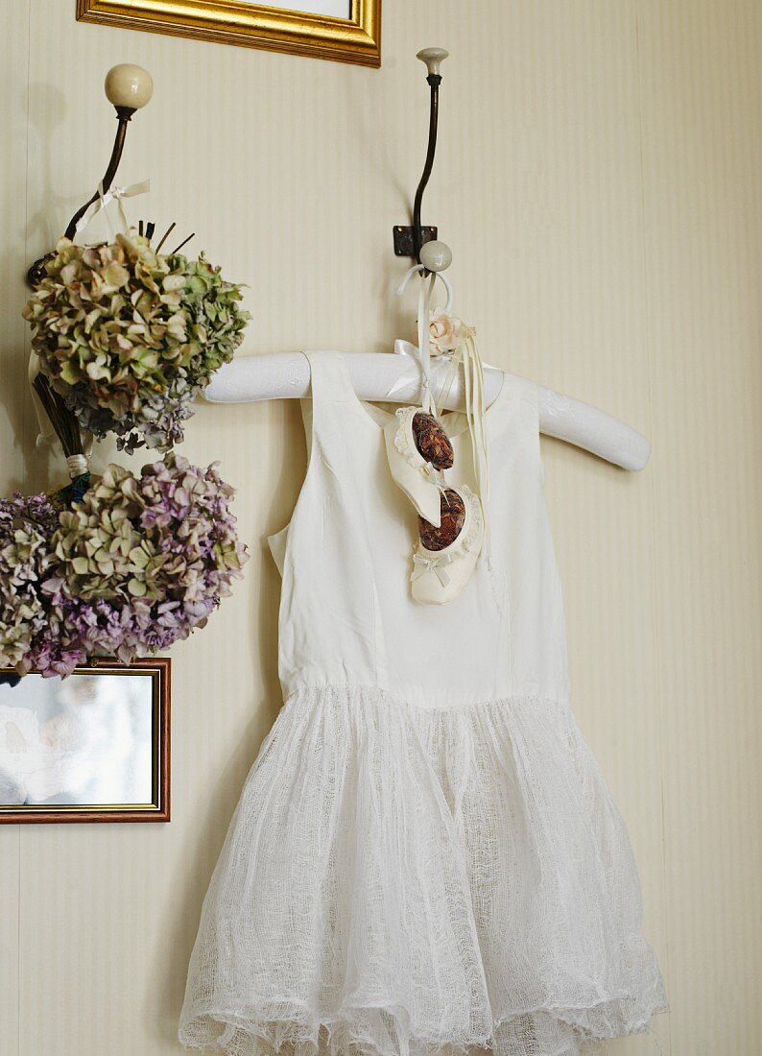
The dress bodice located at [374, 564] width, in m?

0.252

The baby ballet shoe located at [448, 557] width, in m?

0.048

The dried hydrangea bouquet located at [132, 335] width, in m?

0.142

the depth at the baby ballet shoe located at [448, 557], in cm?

147.5

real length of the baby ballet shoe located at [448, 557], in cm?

9.8

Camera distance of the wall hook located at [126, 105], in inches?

53.9

